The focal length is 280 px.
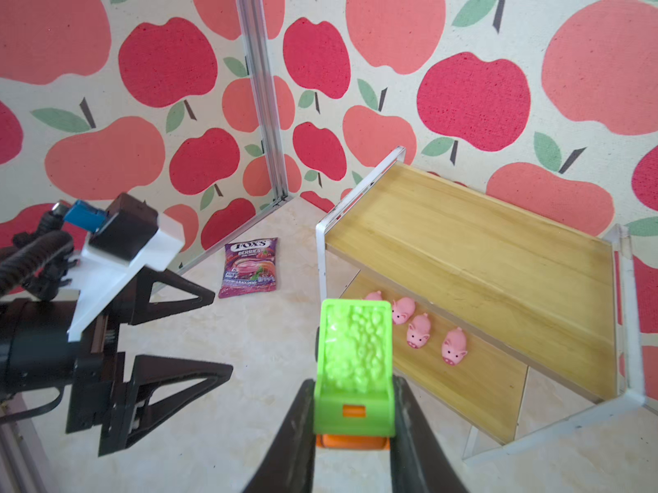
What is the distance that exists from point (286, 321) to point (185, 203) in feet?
1.231

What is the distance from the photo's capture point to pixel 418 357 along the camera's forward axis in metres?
0.403

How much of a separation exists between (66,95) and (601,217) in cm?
86.8

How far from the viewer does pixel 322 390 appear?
0.296 ft

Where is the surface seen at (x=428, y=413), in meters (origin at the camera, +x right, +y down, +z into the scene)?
(0.184, 0.284, 0.502)

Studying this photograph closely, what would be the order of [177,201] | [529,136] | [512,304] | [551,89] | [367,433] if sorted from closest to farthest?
1. [367,433]
2. [512,304]
3. [551,89]
4. [529,136]
5. [177,201]

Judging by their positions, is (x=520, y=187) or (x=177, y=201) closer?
(x=520, y=187)

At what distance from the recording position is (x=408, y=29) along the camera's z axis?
1.439 ft

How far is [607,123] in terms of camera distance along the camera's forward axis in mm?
340

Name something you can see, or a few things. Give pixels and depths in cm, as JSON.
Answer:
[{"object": "green toy vehicle", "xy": [355, 354], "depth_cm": 9.3}]

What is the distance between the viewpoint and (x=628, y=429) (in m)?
0.465

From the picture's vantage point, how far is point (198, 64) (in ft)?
1.924

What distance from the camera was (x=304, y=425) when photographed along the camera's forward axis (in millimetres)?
73

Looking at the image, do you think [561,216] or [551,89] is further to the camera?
[561,216]

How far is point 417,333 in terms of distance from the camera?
39.9 cm

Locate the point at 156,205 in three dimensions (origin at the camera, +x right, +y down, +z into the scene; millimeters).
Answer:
(-388, -89, 660)

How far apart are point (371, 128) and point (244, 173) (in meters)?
0.404

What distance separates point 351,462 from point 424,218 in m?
0.394
